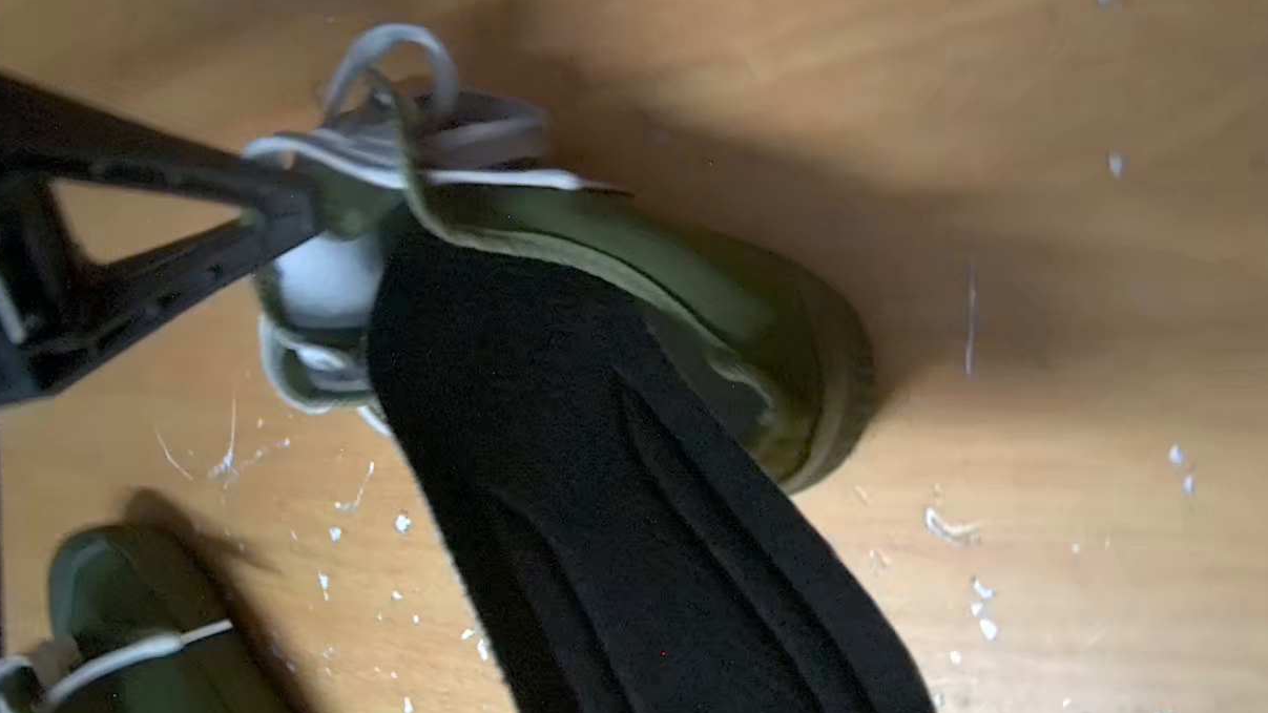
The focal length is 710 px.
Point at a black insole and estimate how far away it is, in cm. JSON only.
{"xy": [722, 698], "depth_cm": 12.6}
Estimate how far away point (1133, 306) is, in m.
0.182
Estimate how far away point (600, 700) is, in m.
0.135
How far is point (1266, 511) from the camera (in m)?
0.170
